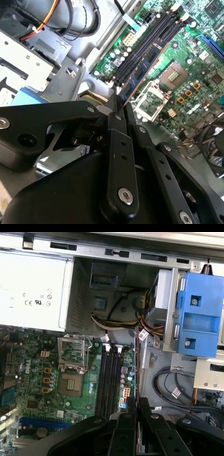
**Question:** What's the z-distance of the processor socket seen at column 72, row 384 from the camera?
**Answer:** 34.6 centimeters

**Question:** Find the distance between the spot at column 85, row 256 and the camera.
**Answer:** 18.9 centimeters

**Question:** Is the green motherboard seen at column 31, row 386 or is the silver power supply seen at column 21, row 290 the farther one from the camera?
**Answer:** the green motherboard

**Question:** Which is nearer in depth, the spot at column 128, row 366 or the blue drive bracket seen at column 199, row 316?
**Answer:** the blue drive bracket seen at column 199, row 316

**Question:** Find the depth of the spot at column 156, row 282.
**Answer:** 21.2 centimeters

